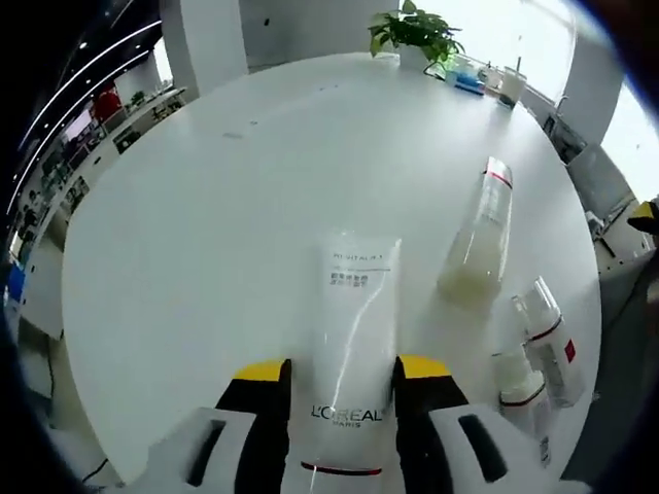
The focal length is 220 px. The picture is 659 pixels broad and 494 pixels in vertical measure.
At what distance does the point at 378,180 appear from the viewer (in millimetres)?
191

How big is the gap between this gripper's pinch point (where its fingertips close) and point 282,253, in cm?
7.2

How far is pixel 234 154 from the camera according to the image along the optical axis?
0.226 metres

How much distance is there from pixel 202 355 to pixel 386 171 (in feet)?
0.724

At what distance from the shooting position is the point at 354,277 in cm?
12.1

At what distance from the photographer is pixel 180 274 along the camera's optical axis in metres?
0.143

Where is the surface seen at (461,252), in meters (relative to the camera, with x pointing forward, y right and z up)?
(0.125, 0.079, 0.005)

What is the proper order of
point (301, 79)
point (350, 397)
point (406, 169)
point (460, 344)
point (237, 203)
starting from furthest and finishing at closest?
point (301, 79) > point (406, 169) > point (237, 203) > point (460, 344) > point (350, 397)

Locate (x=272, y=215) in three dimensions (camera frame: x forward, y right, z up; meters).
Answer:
(0.170, -0.055, 0.037)

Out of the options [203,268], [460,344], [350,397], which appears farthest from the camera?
[203,268]

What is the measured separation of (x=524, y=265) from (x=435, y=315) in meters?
0.113

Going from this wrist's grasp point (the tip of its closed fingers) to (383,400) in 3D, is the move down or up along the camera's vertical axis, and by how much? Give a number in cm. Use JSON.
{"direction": "down", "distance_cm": 2.1}

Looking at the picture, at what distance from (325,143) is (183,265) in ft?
0.645

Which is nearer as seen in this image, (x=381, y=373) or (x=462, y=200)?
(x=381, y=373)

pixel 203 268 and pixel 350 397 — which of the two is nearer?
pixel 350 397

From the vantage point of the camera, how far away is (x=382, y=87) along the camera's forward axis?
372 millimetres

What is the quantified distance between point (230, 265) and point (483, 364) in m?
0.191

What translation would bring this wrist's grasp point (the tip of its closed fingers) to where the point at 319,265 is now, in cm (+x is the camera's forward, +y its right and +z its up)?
(2.3, -1.1, 4.7)

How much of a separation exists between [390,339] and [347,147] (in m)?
0.204

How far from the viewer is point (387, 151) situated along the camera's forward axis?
0.715ft

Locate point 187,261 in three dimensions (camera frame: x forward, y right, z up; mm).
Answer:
(149, -126, -1)

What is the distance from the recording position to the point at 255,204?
178 millimetres

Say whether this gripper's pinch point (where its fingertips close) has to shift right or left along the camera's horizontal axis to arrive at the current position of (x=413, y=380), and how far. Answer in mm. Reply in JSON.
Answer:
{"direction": "right", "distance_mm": 34}

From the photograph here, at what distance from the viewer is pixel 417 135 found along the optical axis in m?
0.245

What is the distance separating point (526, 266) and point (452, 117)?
314mm

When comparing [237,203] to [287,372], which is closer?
[287,372]

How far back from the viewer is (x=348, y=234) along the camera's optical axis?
0.159 meters
